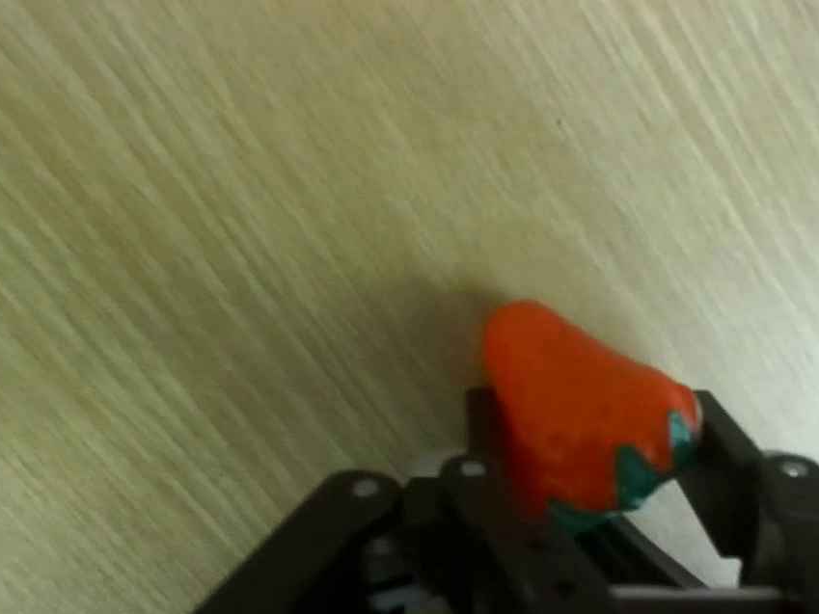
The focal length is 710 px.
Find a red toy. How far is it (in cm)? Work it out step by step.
Location: (587, 400)
Endpoints: (486, 379), (665, 480)
Size in pixels = sqrt((665 - 486)^2 + (480 - 379)^2) = 206 px
Physical size: about 4.3 cm
Depth = focal length * physical size / size in pixels = 710 * 4.3 / 206 = 14.8 cm
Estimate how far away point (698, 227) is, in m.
0.172
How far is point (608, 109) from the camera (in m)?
0.161
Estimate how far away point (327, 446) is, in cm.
16.5
